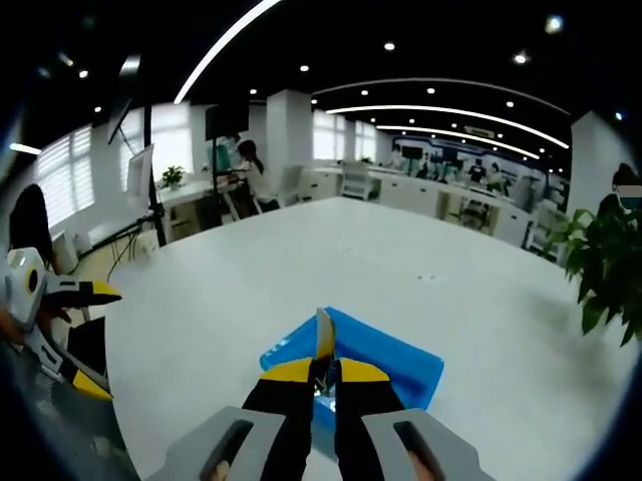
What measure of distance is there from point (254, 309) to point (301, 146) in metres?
4.119

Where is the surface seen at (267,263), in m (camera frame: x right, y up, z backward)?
(-0.131, -0.017, -0.484)

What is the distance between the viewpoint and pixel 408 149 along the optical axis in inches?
185.91

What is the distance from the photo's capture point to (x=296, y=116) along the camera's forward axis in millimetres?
3404

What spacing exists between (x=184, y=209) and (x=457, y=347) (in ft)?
11.139

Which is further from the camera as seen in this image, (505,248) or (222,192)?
(222,192)

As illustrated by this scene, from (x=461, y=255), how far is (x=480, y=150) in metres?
5.264

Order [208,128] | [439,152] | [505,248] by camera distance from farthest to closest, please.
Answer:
1. [439,152]
2. [208,128]
3. [505,248]

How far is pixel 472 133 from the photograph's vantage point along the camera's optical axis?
3.522 meters

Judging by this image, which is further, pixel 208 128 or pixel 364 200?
pixel 364 200

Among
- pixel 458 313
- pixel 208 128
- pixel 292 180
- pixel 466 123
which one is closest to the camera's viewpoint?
pixel 458 313

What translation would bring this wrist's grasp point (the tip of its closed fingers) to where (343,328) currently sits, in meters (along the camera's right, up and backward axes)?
(0.022, -0.032, -0.137)

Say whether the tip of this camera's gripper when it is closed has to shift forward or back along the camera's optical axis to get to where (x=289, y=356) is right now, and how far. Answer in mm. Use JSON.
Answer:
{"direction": "forward", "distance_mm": 106}

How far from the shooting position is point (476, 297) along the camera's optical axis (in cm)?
36.2

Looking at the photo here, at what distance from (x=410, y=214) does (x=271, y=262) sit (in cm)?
68.9

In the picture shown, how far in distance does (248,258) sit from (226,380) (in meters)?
0.335

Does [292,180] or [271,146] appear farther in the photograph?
[271,146]

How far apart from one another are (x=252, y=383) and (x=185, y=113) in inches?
180.26

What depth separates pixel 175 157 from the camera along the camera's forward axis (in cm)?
296.3

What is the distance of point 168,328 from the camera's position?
27.5 cm

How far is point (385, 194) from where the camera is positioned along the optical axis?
2.580m

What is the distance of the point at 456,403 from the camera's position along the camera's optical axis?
17.5cm

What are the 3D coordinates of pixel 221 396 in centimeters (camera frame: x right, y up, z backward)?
(-12.2, -16.8, -19.1)

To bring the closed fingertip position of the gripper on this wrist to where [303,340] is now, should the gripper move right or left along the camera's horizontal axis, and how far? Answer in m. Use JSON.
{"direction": "left", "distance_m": 0.029}

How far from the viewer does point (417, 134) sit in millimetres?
4623

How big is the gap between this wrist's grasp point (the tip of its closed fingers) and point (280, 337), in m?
0.186

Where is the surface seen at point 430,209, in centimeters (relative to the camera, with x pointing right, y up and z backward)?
(127.2, 54.8, -225.8)
